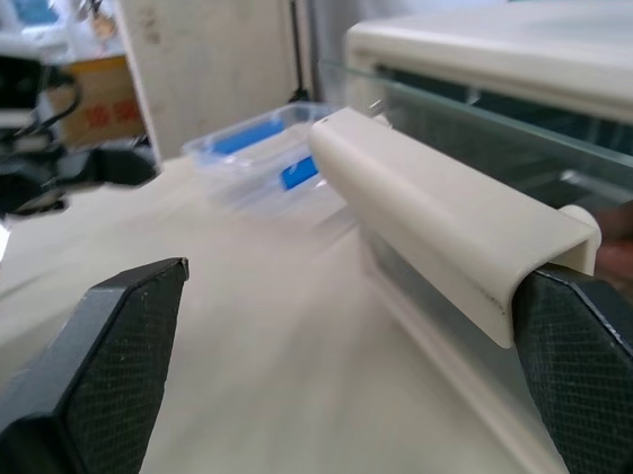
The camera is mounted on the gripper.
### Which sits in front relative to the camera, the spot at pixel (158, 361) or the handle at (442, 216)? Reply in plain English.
Looks like the spot at pixel (158, 361).

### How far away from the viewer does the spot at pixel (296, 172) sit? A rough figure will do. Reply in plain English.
45 cm, roughly.

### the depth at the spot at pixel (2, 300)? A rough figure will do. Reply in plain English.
Somewhere near 41 cm.

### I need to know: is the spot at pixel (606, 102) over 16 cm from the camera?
no

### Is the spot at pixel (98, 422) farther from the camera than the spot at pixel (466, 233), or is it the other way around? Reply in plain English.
The spot at pixel (466, 233) is deeper.

